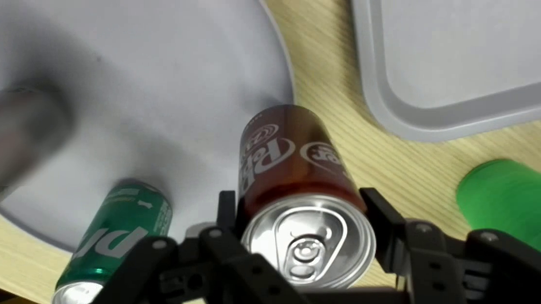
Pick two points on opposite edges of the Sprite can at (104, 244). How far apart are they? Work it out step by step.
Physical size ~ 10.7 cm
Opposite edges: (53, 294), (160, 191)
Size in the image = sqrt((160 - 53)**2 + (294 - 191)**2) = 149 px
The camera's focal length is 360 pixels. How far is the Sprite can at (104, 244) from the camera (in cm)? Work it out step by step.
Depth = focal length * physical size / size in the image = 360 * 10.7 / 149 = 25.9 cm
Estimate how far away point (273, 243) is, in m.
0.144
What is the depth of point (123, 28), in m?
0.233
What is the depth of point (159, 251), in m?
0.113
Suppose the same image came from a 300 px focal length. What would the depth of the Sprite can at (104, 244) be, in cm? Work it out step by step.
Depth = focal length * physical size / size in the image = 300 * 10.7 / 149 = 21.5 cm
